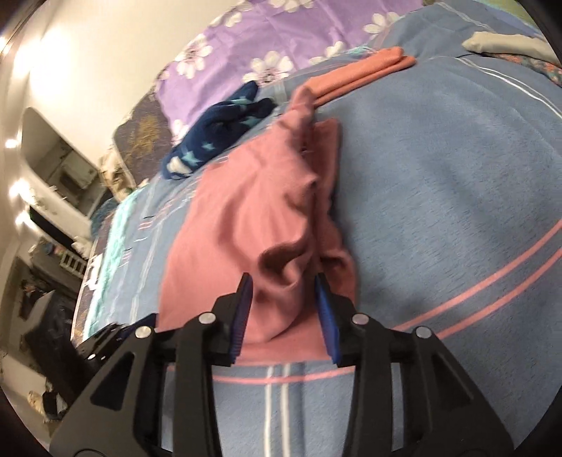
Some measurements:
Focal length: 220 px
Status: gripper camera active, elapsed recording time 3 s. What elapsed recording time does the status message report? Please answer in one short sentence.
The reported elapsed recording time is 3 s.
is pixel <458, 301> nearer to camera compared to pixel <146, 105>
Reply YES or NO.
YES
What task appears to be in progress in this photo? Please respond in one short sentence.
A gripper appears to be folding a piece of fabric on a bed.
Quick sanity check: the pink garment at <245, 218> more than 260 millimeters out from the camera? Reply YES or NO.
NO
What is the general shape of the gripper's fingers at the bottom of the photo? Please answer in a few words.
Long and tapered
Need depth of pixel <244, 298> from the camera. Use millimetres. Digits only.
96
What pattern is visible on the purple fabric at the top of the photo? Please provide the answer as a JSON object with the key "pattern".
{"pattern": "floral"}
